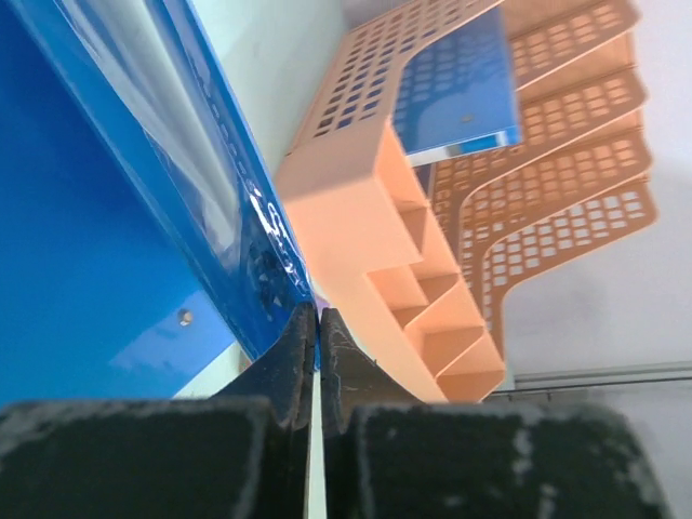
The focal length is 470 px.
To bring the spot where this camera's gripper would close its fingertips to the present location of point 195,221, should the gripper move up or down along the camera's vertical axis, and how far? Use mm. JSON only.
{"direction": "up", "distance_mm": 28}

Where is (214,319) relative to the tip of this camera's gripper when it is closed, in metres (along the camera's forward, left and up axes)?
(0.088, 0.060, -0.013)

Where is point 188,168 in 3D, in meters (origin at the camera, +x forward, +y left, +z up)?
(0.117, 0.040, 0.023)

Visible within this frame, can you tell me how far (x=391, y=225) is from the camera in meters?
0.31

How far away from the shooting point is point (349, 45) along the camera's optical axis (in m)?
0.50

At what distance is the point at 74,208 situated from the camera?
180 mm

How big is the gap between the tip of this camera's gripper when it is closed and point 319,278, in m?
0.22

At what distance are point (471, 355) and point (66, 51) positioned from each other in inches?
18.58

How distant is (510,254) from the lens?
2.054 feet

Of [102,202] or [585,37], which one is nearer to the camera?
[102,202]

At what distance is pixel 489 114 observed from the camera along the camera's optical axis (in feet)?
1.12

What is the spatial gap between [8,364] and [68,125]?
9.4cm

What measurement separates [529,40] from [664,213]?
377 millimetres

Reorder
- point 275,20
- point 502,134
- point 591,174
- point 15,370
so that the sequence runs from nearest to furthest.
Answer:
point 15,370 → point 502,134 → point 275,20 → point 591,174

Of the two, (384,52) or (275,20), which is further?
(384,52)

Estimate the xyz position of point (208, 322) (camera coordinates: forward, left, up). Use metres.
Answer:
(0.233, 0.070, -0.032)

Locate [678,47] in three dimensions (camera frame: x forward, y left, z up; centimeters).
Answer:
(52.9, -36.8, 23.6)

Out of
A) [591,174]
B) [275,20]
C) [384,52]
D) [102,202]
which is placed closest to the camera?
[102,202]

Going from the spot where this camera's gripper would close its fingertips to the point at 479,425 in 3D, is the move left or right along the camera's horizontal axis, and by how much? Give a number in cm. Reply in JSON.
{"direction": "right", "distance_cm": 1.8}

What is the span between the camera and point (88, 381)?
17.2 centimetres

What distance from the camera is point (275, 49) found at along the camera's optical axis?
0.39 meters

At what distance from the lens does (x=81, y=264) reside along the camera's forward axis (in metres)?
0.18

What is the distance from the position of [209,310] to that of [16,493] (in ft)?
0.69

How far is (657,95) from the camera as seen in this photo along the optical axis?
1.869 ft

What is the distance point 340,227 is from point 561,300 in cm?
67.6

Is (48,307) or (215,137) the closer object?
(215,137)

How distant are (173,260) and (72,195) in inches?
2.14
